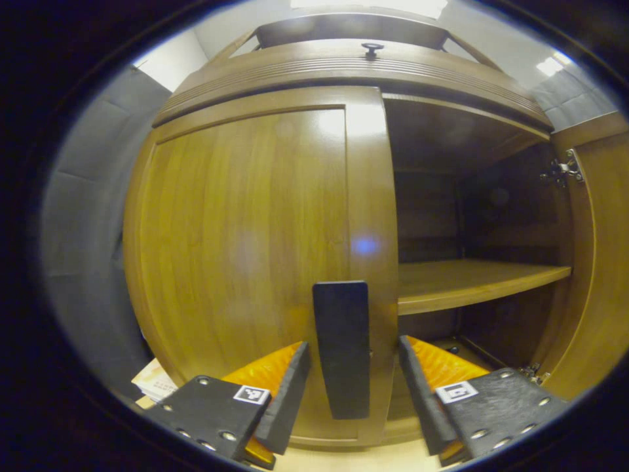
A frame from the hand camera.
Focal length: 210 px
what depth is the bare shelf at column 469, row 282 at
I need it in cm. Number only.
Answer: 18.3
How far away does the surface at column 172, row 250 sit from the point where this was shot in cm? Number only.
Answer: 16.8
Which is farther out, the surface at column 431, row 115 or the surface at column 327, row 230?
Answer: surface at column 431, row 115
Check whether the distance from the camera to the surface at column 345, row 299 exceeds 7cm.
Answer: yes
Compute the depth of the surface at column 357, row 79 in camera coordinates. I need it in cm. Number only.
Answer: 16.1
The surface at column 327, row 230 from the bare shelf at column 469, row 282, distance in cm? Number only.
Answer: 17.6
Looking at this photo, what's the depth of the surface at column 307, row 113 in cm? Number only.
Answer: 16.2
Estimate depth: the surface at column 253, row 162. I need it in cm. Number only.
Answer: 16.3
